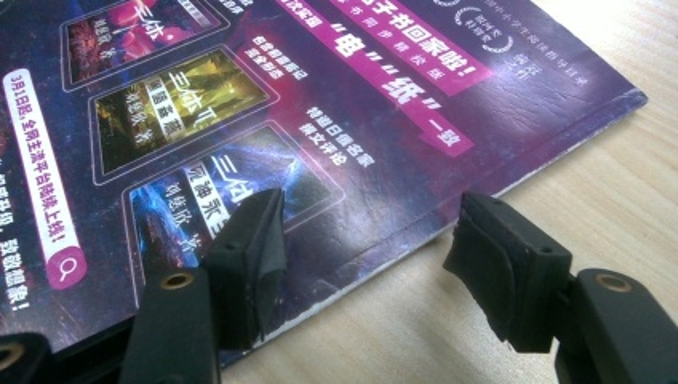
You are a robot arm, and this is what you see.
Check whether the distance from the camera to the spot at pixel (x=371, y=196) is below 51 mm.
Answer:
nope
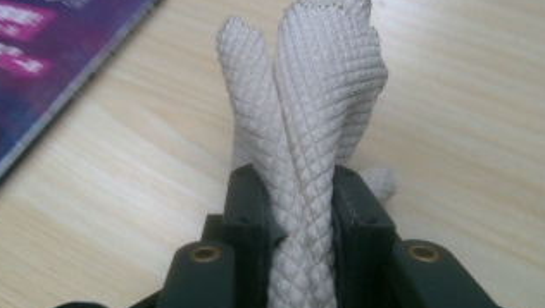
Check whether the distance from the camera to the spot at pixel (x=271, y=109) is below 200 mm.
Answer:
yep
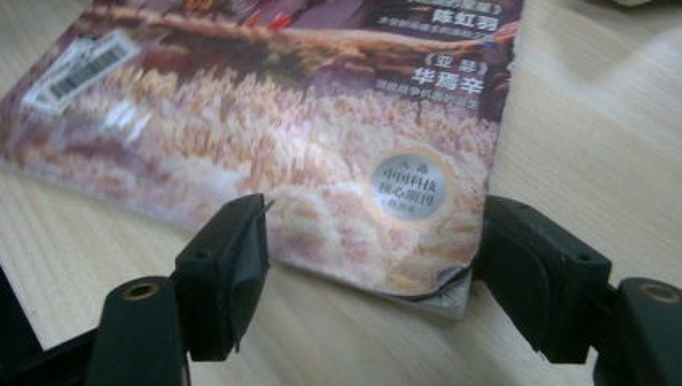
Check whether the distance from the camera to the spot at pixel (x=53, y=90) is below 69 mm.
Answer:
nope
